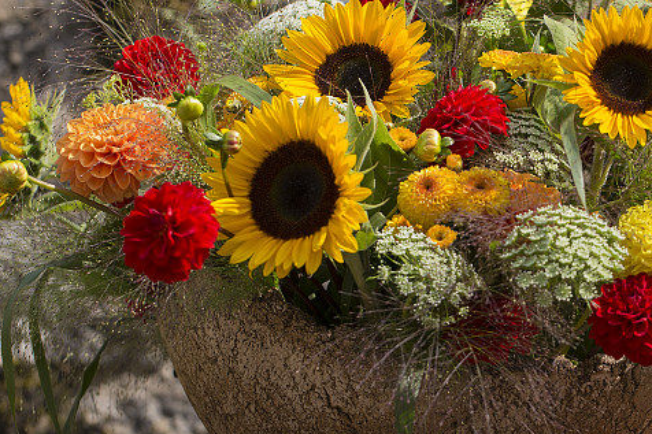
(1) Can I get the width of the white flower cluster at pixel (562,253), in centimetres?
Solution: 8.8
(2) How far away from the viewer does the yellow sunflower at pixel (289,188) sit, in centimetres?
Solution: 101.3
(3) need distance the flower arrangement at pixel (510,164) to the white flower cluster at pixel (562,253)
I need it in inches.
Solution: 5.0
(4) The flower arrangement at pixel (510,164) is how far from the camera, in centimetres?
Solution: 109.5
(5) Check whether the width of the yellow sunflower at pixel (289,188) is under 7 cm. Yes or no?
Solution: no
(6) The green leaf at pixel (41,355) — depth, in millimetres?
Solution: 1108
